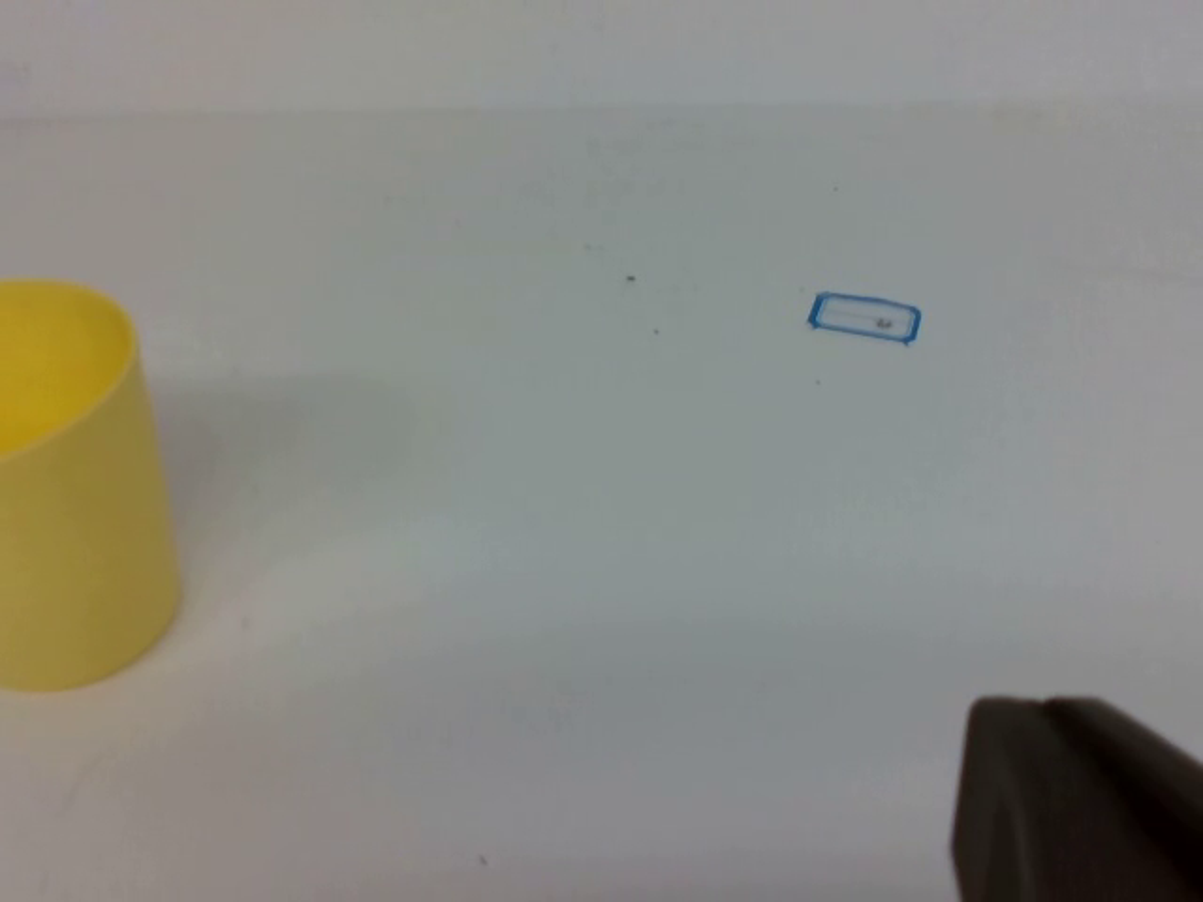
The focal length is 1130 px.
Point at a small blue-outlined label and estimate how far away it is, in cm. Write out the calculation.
Position in the image: (874, 318)
Edges: (812, 307), (918, 325)
Span in pixels = √((918 − 812)² + (325 − 307)²) = 108 px
Actual span ≈ 3.6 cm
Depth = focal length × actual span / span in pixels = 1130 × 3.6 / 108 = 37.7 cm
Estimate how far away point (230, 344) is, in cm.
39.1
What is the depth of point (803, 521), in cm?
32.2
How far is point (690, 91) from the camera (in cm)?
53.0
